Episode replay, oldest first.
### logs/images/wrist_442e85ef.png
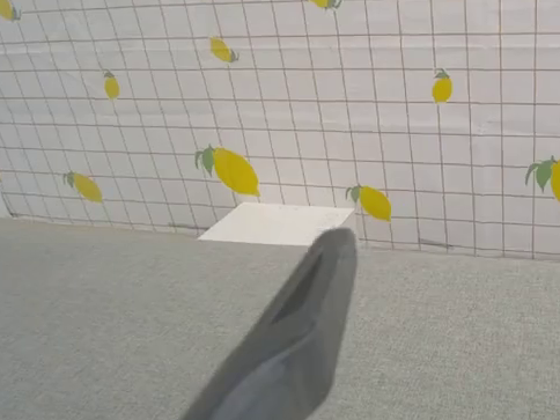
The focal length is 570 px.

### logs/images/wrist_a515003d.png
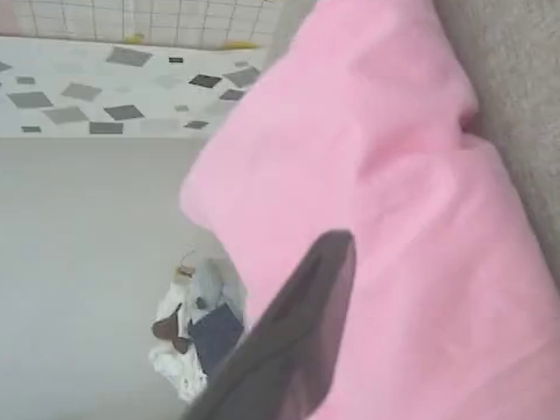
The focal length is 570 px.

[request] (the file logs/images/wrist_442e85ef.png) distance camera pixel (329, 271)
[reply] 0.099 m
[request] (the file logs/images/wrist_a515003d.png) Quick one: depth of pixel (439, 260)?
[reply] 0.150 m
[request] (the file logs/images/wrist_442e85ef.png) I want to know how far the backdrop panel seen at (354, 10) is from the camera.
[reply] 0.830 m
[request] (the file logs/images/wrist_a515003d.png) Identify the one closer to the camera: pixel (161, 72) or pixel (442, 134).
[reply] pixel (442, 134)
